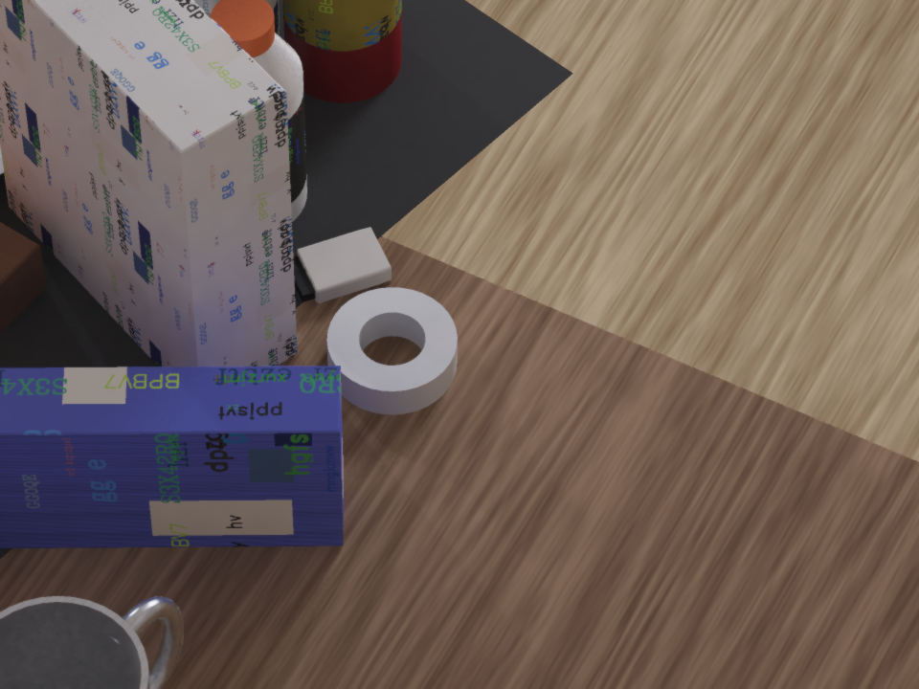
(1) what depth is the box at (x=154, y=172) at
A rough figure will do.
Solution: The camera is 5 ft from the box at (x=154, y=172).
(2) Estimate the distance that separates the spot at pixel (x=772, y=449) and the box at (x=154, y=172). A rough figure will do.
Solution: Best guess: 1 ft.
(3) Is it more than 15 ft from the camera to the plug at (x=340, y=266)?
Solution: Nope
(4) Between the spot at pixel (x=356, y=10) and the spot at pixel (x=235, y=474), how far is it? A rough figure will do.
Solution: I get 1 ft.
